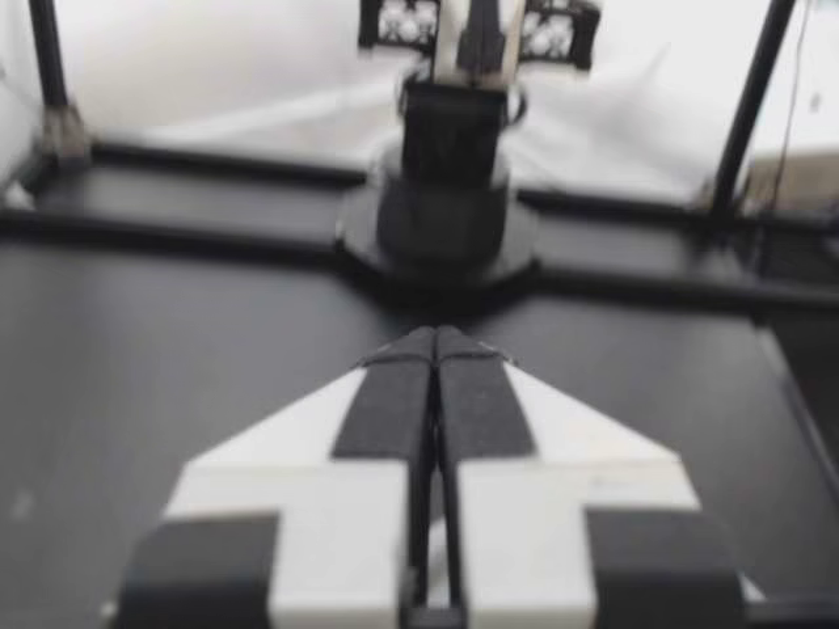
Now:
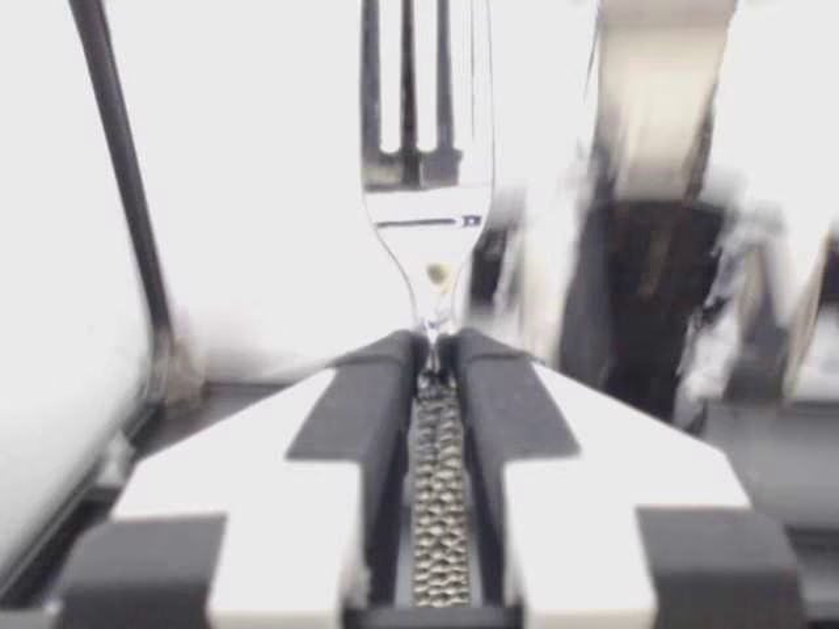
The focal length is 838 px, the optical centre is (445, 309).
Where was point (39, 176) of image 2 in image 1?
out of view
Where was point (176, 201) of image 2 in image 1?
out of view
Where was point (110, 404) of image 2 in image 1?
[11, 149]
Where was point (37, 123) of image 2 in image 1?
out of view
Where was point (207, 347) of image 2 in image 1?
[95, 117]
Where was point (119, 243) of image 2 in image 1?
out of view
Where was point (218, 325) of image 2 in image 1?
[106, 98]
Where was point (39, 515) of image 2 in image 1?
out of view
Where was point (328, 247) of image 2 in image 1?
[212, 36]
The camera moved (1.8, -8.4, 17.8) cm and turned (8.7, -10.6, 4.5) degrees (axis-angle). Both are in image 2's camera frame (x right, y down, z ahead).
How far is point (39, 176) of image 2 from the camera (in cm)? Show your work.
Same point in image 1: out of view, so can't triangulate
Depth ≈ 64.1 cm
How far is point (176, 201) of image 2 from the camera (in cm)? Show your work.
Same point in image 1: out of view, so can't triangulate
Depth ≈ 79.5 cm
